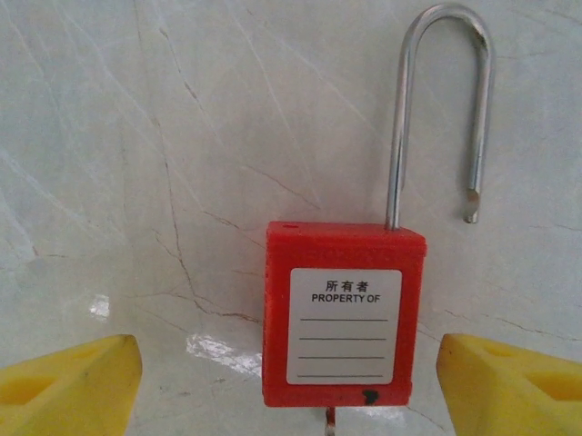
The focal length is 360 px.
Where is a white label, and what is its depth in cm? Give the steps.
Position in the image: (344, 311)
Edge pixels: (289, 325), (396, 328)
Size in pixels = sqrt((396 - 289)^2 + (328 - 325)^2) = 107 px
Real size ≈ 2.7 cm
Depth = focal length * real size / size in pixels = 360 * 2.7 / 107 = 9.1 cm
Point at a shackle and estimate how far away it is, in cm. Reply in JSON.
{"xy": [459, 14], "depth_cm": 9.5}
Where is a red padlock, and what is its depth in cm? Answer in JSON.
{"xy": [342, 292], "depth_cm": 8.6}
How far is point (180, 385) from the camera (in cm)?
10.9
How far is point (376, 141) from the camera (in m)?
0.10
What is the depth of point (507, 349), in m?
0.08
